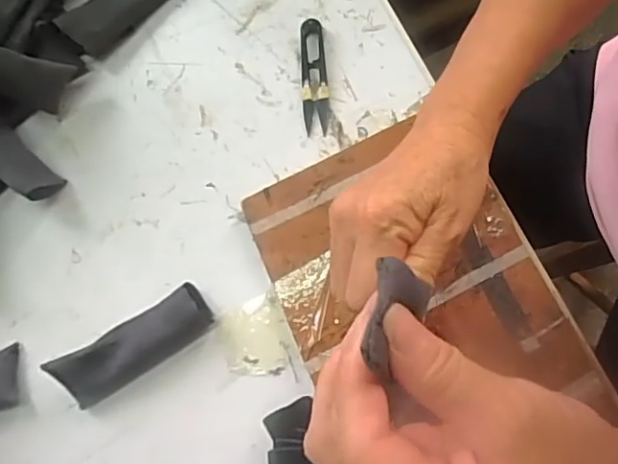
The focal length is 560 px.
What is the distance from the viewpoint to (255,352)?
450mm

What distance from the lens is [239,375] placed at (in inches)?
17.79

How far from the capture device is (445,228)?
25.3 cm

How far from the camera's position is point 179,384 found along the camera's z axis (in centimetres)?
46.2

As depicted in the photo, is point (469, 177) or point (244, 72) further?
point (244, 72)

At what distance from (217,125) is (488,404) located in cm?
36.4

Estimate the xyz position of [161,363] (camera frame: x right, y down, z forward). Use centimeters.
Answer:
(-9.9, 9.0, 46.5)

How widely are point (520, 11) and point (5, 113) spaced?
41.6 cm

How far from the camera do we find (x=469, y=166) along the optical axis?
26.3 cm

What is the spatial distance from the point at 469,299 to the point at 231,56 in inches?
11.28

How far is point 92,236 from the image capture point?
1.635 feet

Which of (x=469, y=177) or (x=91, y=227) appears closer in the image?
(x=469, y=177)

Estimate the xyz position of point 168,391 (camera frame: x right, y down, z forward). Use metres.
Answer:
(-0.093, 0.110, 0.464)

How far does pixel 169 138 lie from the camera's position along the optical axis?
49.5cm

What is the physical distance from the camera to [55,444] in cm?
47.8

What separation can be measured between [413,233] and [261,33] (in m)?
0.31

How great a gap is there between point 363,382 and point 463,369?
0.105 ft

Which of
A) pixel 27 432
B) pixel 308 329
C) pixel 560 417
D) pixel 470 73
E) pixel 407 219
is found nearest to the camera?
pixel 560 417

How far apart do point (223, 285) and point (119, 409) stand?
0.11 meters

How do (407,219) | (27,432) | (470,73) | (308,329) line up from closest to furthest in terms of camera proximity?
(407,219) → (470,73) → (308,329) → (27,432)

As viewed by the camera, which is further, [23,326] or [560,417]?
[23,326]

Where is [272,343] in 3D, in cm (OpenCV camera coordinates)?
(-2.1, 7.9, 44.8)

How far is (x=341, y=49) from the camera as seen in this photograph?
0.47m
